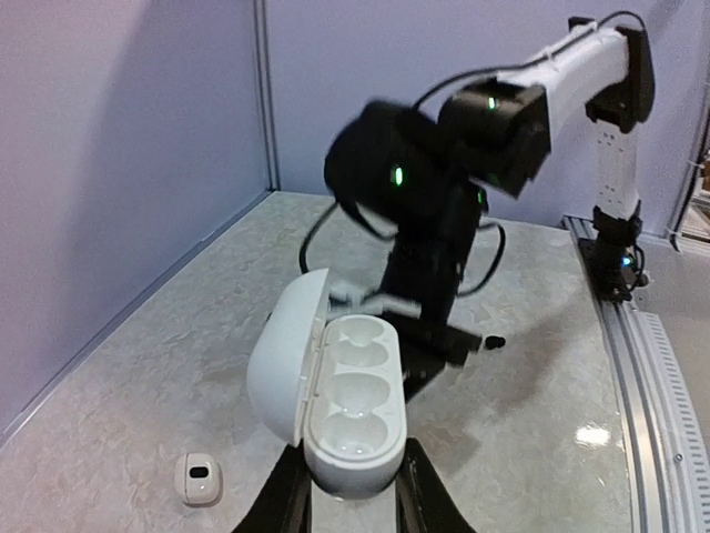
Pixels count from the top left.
camera to pixel (536, 108) longer than camera to the white charging case at pixel (350, 405)? Write 1 for yes and 0 for no.
=> 1
Could you work out the distance between the white charging case at pixel (350, 405) and pixel (276, 209), in m?
=> About 0.774m.
In this picture, how far from the camera is pixel (53, 47), in m?
=> The depth is 0.335m.
Compute the depth difference, pixel (235, 69) minus pixel (612, 362). I need it in m.
=> About 0.317m further away.
Depth of pixel (276, 209) from the viewer, in m?
=> 0.826m.
Depth to pixel (354, 110), please. I need it in m.
=> Roughly 0.816m from the viewpoint.
For this image, determine the depth of pixel (89, 250). I need it in m.
=> It's roughly 0.474m from the lens.
